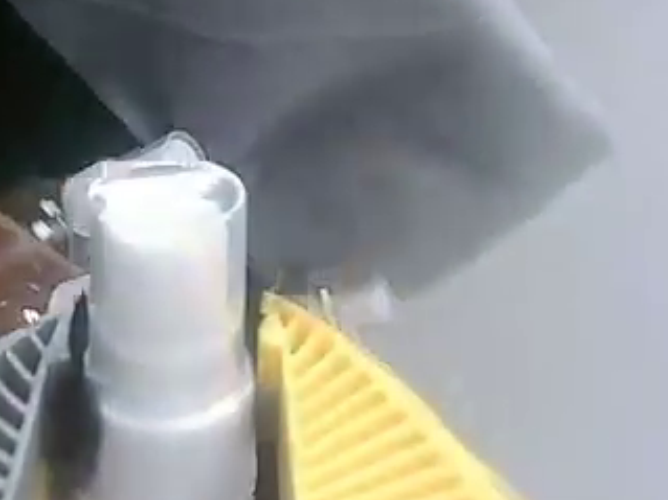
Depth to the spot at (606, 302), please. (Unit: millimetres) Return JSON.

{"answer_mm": 1064}

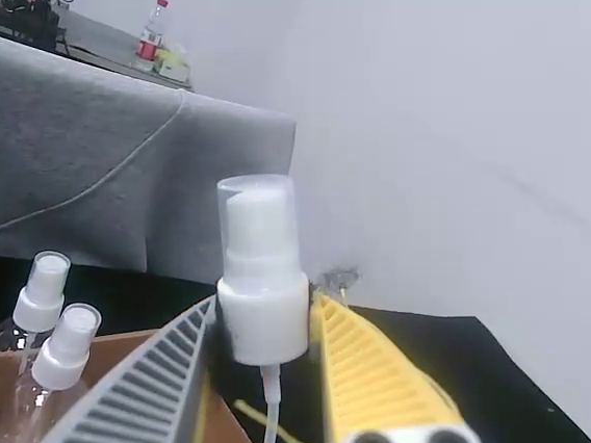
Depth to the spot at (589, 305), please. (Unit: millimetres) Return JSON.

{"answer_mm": 855}

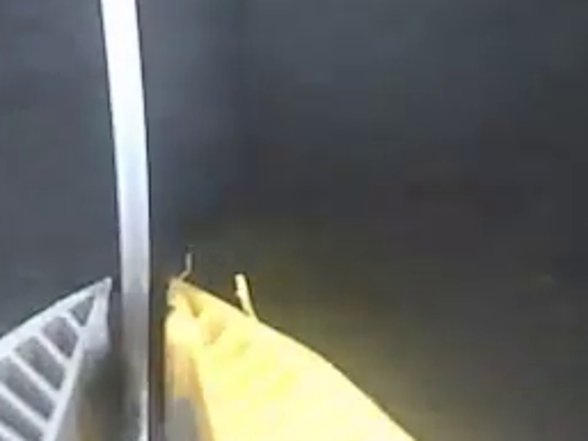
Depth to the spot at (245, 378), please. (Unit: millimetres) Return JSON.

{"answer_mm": 114}

